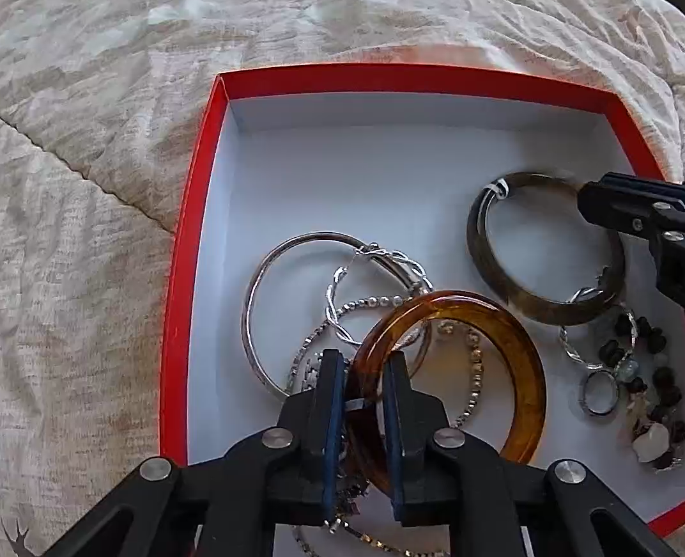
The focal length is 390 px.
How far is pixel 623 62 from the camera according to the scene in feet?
0.679

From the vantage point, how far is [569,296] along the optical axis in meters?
0.150

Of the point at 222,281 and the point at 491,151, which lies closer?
the point at 222,281

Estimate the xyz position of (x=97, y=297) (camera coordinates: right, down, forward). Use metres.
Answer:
(-0.107, 0.009, 0.147)

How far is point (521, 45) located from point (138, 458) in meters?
0.298

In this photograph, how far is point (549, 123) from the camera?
176mm

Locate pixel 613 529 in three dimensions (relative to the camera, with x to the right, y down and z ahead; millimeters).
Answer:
(47, 45, 46)

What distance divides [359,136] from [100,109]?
165 millimetres

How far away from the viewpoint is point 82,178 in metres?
0.173

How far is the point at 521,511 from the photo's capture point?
0.061 metres

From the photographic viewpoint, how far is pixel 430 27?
19.1 centimetres

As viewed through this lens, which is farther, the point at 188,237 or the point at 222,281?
the point at 222,281

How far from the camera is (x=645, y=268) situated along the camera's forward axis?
0.479ft

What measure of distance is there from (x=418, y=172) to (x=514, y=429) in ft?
0.380

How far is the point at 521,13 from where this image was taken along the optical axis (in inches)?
9.07

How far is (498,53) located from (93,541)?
0.271m

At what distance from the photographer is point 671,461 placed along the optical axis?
11.2 cm

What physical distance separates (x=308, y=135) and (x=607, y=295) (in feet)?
0.501

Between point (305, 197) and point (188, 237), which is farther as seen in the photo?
point (305, 197)

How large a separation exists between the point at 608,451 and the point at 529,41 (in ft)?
0.807

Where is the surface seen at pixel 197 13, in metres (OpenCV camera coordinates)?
(-0.114, -0.199, 0.236)
